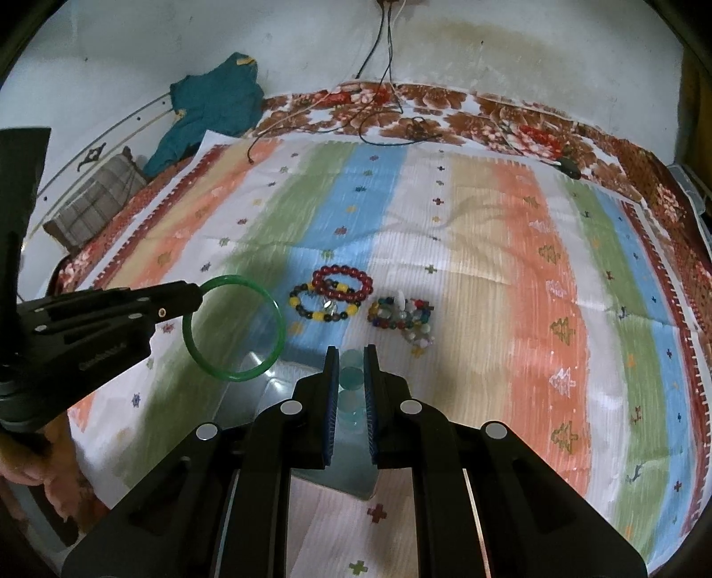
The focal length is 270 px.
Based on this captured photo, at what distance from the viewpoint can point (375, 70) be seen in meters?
0.716

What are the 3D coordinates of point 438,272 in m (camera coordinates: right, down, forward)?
(0.106, -0.023, 0.341)

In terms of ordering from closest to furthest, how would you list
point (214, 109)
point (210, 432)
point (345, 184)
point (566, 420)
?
point (210, 432)
point (566, 420)
point (345, 184)
point (214, 109)

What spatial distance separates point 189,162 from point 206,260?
0.527 m

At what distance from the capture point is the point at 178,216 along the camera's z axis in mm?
495

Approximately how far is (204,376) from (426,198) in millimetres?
434

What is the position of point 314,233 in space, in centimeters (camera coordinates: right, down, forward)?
(-6.3, -8.7, 41.1)

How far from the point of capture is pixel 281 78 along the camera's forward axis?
0.806 m

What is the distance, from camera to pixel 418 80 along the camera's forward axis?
27.73 inches

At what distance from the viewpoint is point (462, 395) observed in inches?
9.71

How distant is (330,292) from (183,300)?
0.702 feet

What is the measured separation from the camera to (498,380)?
251mm

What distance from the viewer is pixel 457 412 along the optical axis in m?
0.236

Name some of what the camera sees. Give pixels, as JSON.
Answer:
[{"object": "pale-blue bracelet", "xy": [352, 386]}, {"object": "clear tray", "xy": [267, 378]}]

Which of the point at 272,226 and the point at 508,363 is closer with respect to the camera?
the point at 508,363

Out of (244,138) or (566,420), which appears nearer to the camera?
(566,420)

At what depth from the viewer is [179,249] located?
1.386 ft

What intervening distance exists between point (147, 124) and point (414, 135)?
3.336 ft
